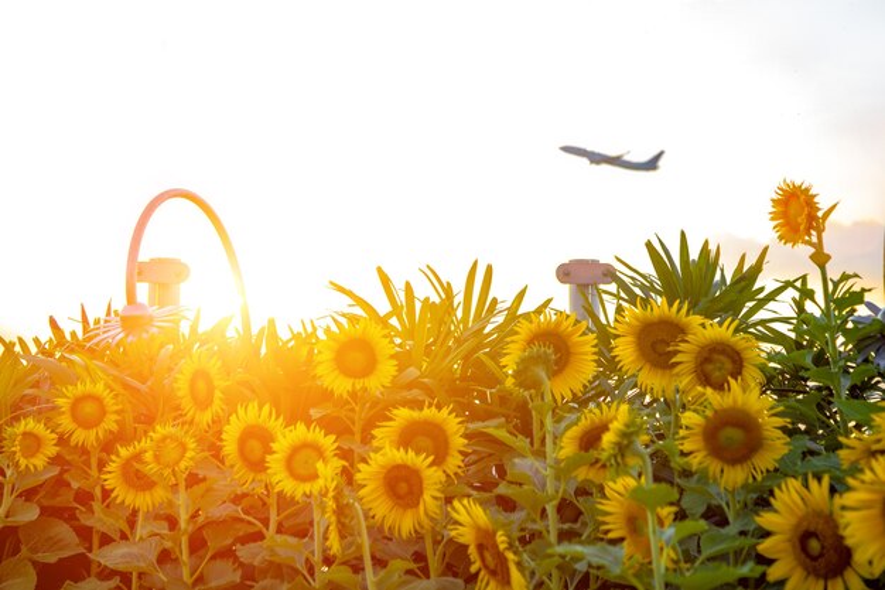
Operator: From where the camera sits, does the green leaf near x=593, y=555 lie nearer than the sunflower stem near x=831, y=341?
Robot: Yes.
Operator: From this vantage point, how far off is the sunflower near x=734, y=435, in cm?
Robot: Estimated at 194.7 cm.
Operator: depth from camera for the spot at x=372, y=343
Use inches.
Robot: Close to 91.2 in.
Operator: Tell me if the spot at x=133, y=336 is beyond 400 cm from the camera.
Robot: No.
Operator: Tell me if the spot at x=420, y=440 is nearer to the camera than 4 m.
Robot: Yes.
